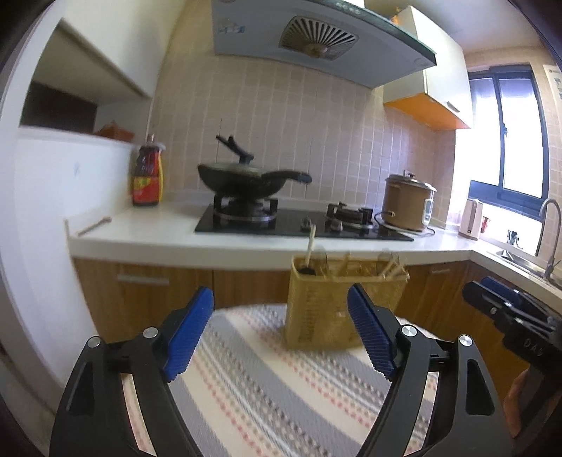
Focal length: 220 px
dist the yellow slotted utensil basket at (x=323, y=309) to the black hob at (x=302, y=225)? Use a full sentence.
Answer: Going straight from the yellow slotted utensil basket at (x=323, y=309) to the black hob at (x=302, y=225) covers 0.364 meters.
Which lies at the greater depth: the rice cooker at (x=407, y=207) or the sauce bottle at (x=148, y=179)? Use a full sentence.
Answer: Ranking the rice cooker at (x=407, y=207) and the sauce bottle at (x=148, y=179) by depth, the farther comes out as the rice cooker.
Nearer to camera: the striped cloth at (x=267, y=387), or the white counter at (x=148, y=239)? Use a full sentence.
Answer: Of the striped cloth at (x=267, y=387) and the white counter at (x=148, y=239), nearest the camera position is the striped cloth.
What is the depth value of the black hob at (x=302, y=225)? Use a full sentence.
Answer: The distance between the lens and the black hob at (x=302, y=225) is 0.633 meters.
